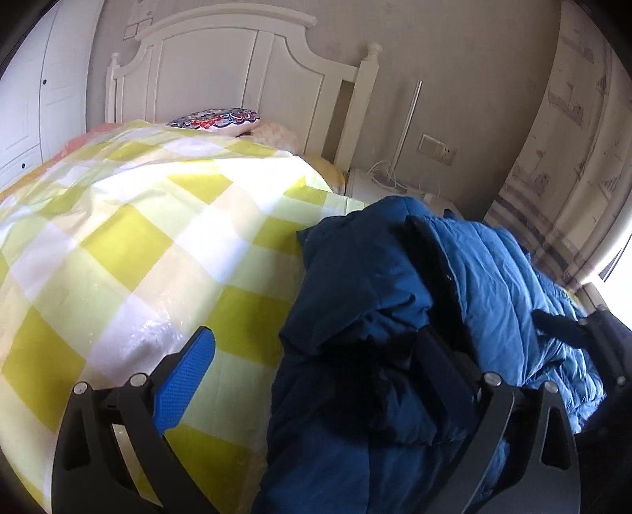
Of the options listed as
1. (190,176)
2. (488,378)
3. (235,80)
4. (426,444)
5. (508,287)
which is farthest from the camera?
(235,80)

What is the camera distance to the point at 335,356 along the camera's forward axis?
0.123 meters

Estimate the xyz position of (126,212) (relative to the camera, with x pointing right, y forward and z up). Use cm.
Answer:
(-14.3, 14.0, 3.6)

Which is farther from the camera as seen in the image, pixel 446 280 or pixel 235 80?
pixel 235 80

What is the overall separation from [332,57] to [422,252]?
987mm

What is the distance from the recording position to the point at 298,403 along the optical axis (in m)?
0.110

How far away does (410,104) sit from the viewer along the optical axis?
78.1 centimetres

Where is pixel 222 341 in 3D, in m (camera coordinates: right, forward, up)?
(-0.062, 0.147, -0.055)

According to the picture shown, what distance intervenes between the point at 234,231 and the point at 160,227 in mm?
72

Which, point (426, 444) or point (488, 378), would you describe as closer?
point (488, 378)

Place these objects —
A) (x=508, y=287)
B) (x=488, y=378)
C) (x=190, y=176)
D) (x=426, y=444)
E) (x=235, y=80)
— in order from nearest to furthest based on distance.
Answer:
(x=488, y=378)
(x=426, y=444)
(x=508, y=287)
(x=190, y=176)
(x=235, y=80)

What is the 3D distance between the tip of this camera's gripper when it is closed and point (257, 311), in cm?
5.9

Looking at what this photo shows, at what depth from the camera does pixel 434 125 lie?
82.3 centimetres

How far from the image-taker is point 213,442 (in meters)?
0.097

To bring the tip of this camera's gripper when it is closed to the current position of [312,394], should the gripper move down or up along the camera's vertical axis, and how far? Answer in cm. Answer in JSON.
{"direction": "down", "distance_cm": 3.5}

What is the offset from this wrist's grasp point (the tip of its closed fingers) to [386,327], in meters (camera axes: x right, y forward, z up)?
(0.034, -0.021, 0.002)

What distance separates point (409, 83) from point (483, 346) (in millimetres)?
1029

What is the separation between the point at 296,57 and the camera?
72.0 centimetres

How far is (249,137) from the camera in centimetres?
71.1

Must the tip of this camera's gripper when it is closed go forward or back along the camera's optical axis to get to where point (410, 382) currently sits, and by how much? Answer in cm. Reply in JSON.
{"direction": "back", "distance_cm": 2.8}

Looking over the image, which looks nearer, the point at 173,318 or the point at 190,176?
the point at 173,318

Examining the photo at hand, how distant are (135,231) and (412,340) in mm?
190

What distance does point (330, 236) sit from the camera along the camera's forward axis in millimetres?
188

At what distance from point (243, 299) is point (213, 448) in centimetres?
11.0

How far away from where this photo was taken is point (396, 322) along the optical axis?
0.362 ft

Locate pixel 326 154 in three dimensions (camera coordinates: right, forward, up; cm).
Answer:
(4.2, 96.3, 44.3)

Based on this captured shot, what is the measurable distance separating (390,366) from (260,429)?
81mm
